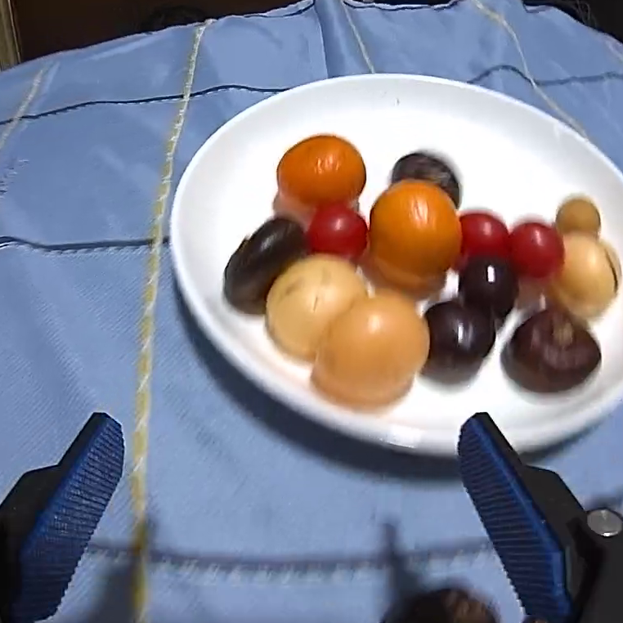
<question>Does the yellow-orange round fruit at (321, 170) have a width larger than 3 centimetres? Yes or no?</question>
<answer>Yes.</answer>
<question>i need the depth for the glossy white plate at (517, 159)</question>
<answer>29.5 centimetres.</answer>
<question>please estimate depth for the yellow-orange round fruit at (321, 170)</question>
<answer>24.1 centimetres.</answer>
